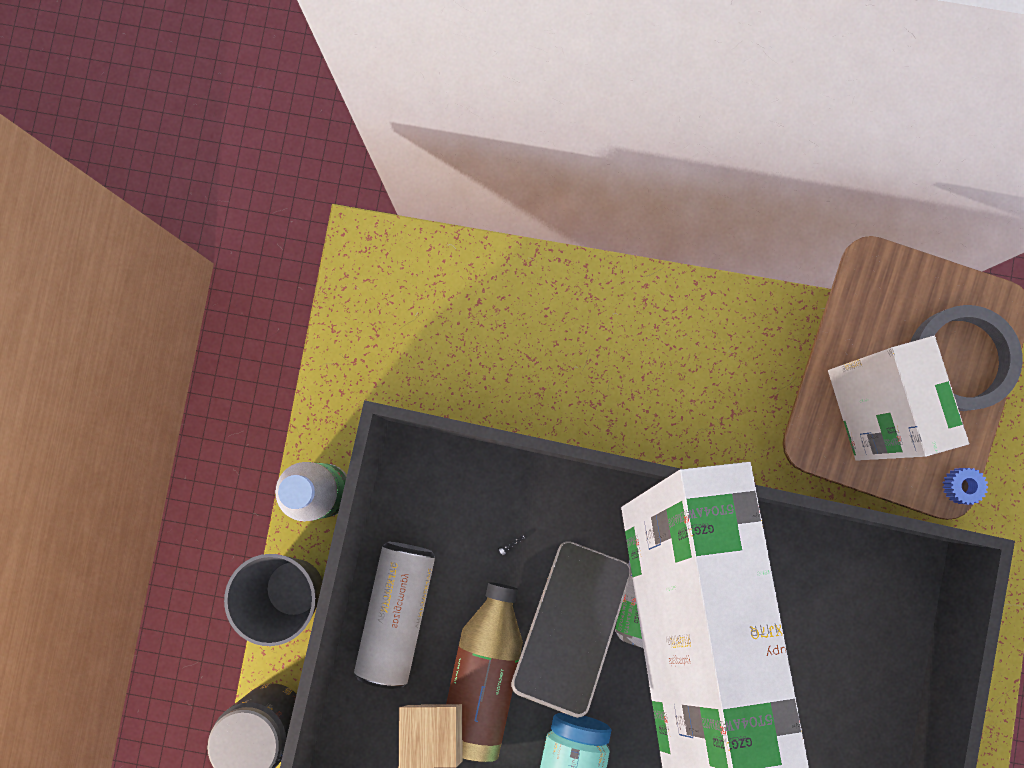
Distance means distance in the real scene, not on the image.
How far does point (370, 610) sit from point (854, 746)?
19.58 inches

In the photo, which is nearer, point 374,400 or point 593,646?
point 593,646

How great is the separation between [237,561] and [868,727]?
101.2 cm

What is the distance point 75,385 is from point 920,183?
99.2 centimetres

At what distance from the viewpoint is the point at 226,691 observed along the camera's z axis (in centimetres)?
164.9

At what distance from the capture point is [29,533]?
122.4 cm

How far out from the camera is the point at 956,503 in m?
0.99

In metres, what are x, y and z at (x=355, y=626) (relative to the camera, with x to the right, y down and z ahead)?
(-0.157, 0.244, 1.053)

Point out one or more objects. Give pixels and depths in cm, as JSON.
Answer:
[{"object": "gear", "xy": [973, 485], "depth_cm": 98.0}, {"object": "block", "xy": [430, 736], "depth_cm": 93.5}]

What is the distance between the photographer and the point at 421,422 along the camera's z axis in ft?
3.13

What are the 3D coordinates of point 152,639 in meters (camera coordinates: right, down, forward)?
(-0.569, 0.405, 1.657)

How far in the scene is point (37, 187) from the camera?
1.10 meters

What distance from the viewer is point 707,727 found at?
2.597 feet

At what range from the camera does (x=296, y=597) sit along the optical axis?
41.52 inches

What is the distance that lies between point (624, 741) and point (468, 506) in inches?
11.00

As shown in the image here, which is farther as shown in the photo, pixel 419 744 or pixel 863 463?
pixel 863 463

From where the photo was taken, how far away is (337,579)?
957 millimetres
